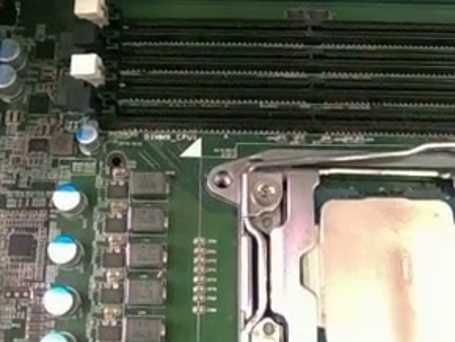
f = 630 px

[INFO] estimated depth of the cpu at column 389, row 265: 0.174 meters
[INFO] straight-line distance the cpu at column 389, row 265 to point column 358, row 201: 0.020 meters
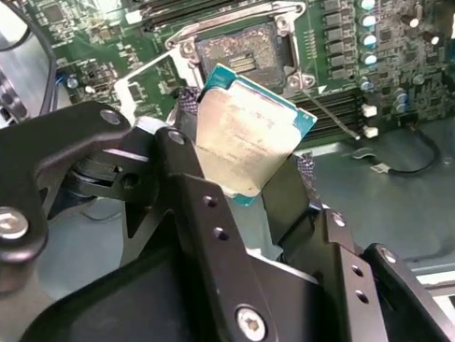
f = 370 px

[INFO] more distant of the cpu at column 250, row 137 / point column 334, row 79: point column 334, row 79
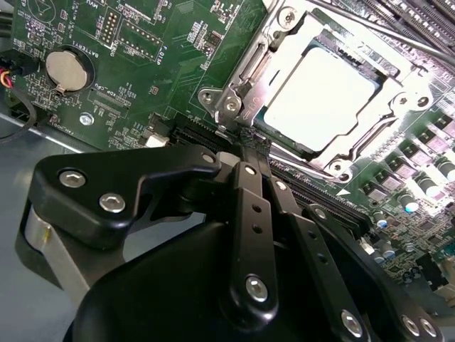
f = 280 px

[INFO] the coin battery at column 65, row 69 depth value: 0.136 meters
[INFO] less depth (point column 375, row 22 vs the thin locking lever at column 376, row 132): point column 375, row 22
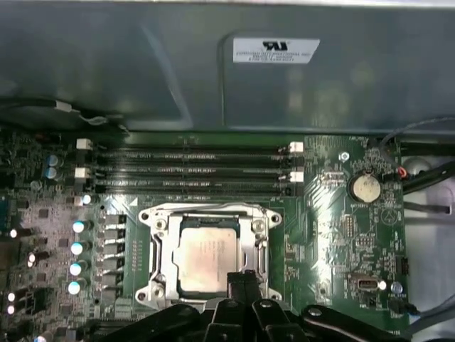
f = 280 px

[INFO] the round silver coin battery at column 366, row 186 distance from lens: 0.203 meters
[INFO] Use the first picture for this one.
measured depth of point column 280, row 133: 0.192 meters
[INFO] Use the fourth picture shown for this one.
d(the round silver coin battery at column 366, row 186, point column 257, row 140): 0.085 meters
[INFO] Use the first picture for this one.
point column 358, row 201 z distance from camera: 0.180 meters
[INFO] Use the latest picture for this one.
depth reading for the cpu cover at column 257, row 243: 0.197 meters
